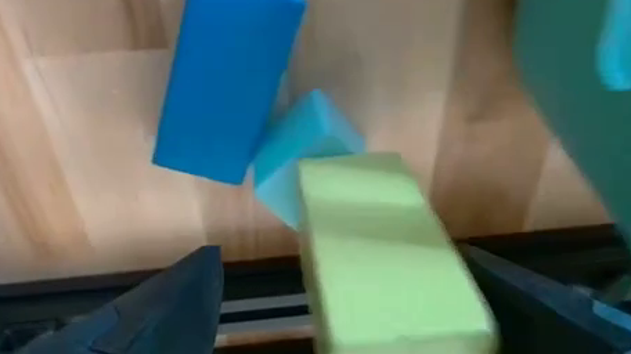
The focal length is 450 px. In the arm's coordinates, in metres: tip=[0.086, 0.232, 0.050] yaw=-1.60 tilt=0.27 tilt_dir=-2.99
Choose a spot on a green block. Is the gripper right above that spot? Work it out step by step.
Green block: pixel (393, 288)
Where the gripper would land: (343, 262)
Gap right in the picture ≈ 0.007 m
Gap up in the picture ≈ 0.013 m (as if seen from straight overhead; perspective puts the point's pixel below the landing spot)
Picture right, in the arm's axes = (cos(yaw), sin(yaw)) = (cos(-1.60), sin(-1.60)) = (-0.029, -1.000)
Picture up, in the arm's axes = (-sin(yaw), cos(yaw)) = (1.000, -0.029)
Move = gap right × picture right + gap up × picture up = 0.007 × (-0.029, -1.000) + 0.013 × (1.000, -0.029) = (0.013, -0.007) m
Target = tip + move = (0.086, 0.232) + (0.013, -0.007) = (0.099, 0.225) m
Distance to move = √(0.013² + (-0.007)²) = 0.015 m
Lined up (within 0.02 m)? 0.015 < 0.02, so yes
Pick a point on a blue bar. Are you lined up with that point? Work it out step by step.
Blue bar: pixel (229, 68)
Where the gripper would land: (343, 262)
Gap right in the picture ≈ -0.028 m
Gap up in the picture ≈ 0.030 m
Picture right, in the arm's axes = (cos(yaw), sin(yaw)) = (cos(-1.60), sin(-1.60)) = (-0.029, -1.000)
Picture up, in the arm's axes = (-sin(yaw), cos(yaw)) = (1.000, -0.029)
Move = gap right × picture right + gap up × picture up = -0.028 × (-0.029, -1.000) + 0.030 × (1.000, -0.029) = (0.031, 0.027) m
Target = tip + move = (0.086, 0.232) + (0.031, 0.027) = (0.117, 0.259) m
Distance to move = √(0.031² + 0.027²) = 0.041 m
Lined up (within 0.02 m)? 0.041 ≥ 0.02, so no
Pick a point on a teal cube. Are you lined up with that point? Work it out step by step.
Teal cube: pixel (305, 144)
Where the gripper would land: (343, 262)
Gap right in the picture ≈ -0.007 m
Gap up in the picture ≈ 0.013 m
Picture right, in the arm's axes = (cos(yaw), sin(yaw)) = (cos(-1.60), sin(-1.60)) = (-0.029, -1.000)
Picture up, in the arm's axes = (-sin(yaw), cos(yaw)) = (1.000, -0.029)
Move = gap right × picture right + gap up × picture up = -0.007 × (-0.029, -1.000) + 0.013 × (1.000, -0.029) = (0.013, 0.007) m
Target = tip + move = (0.086, 0.232) + (0.013, 0.007) = (0.099, 0.239) m
Distance to move = √(0.013² + 0.007²) = 0.015 m
Lined up (within 0.02 m)? 0.015 < 0.02, so yes
